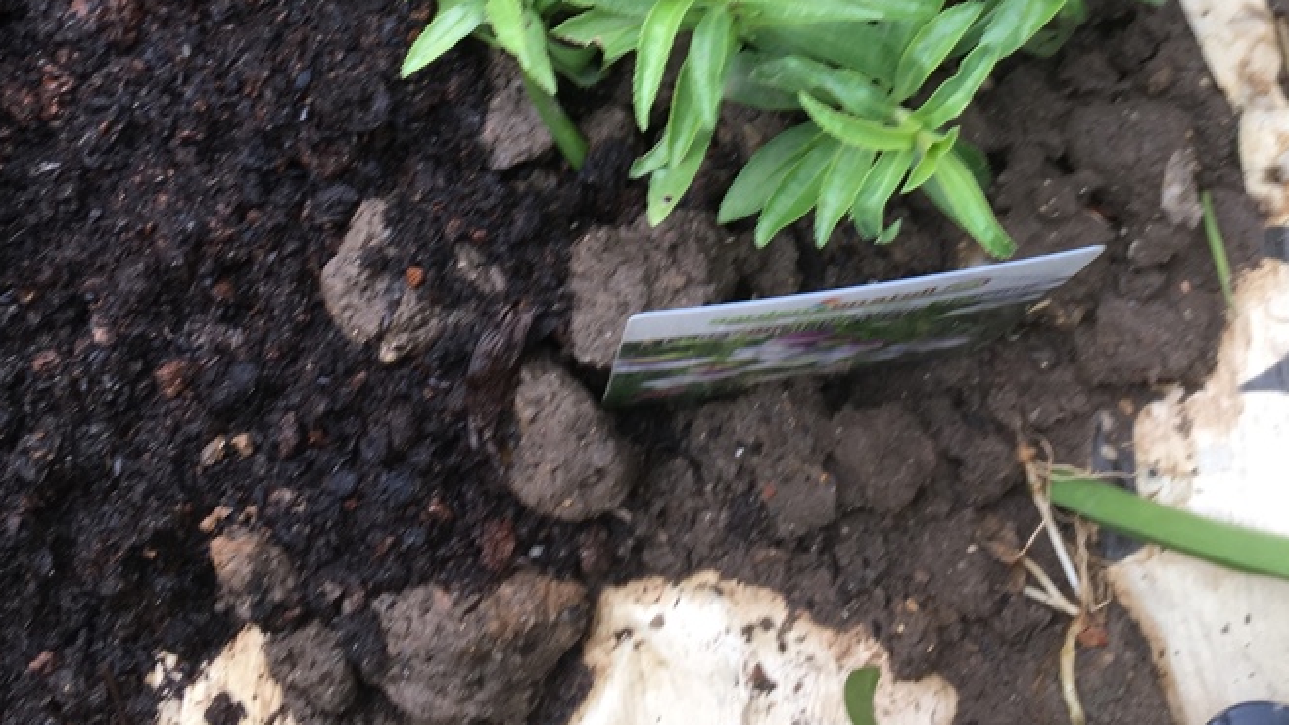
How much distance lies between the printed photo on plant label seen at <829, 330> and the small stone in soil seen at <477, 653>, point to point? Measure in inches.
Somewhere around 3.6in.
